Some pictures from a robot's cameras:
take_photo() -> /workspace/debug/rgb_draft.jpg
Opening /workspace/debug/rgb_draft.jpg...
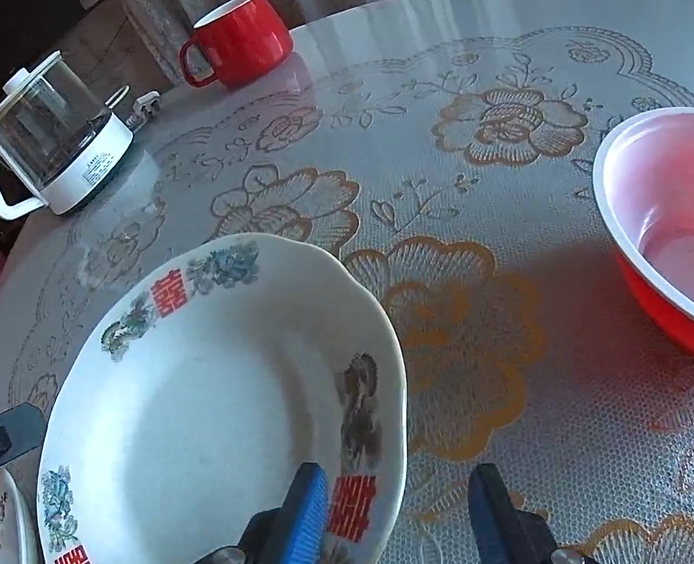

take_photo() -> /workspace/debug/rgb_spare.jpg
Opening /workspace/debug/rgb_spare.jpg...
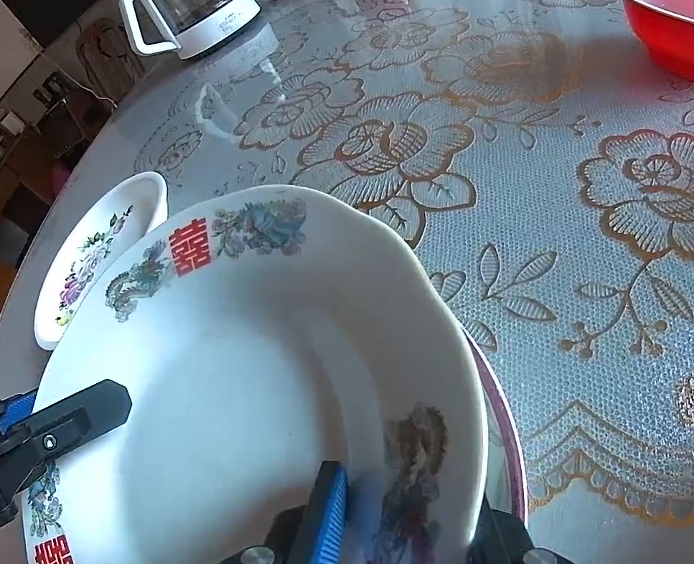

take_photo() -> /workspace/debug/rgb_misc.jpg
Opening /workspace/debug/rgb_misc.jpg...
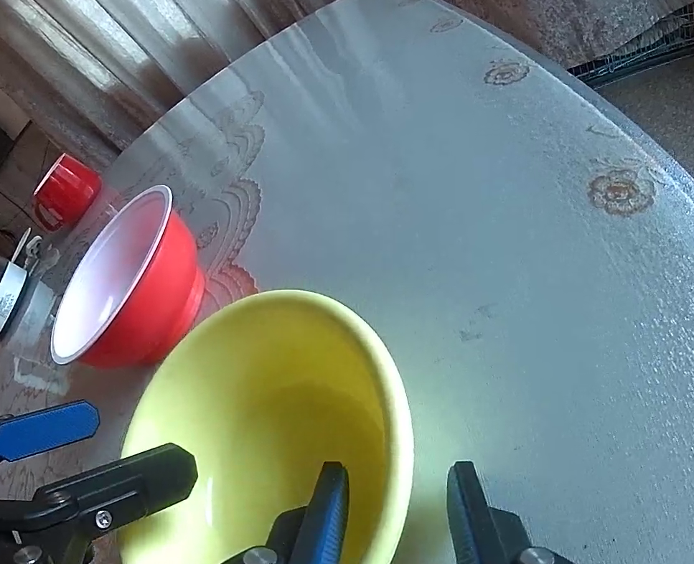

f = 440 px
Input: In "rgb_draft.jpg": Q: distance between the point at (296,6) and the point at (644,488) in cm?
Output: 165.7
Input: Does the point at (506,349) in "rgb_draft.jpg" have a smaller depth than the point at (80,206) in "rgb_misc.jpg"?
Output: Yes.
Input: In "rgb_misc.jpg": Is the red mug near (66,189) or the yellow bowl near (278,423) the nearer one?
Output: yellow bowl
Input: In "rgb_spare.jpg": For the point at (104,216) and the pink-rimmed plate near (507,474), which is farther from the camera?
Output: point at (104,216)
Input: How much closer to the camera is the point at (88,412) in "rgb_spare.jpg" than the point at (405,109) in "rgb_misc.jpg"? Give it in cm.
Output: 10.8
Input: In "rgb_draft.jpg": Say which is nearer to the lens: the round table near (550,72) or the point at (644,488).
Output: point at (644,488)
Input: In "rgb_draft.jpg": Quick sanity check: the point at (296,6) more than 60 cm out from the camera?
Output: Yes.
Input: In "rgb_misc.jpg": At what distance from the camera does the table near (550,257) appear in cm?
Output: 14.7
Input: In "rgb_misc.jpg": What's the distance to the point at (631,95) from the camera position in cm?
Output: 124.3
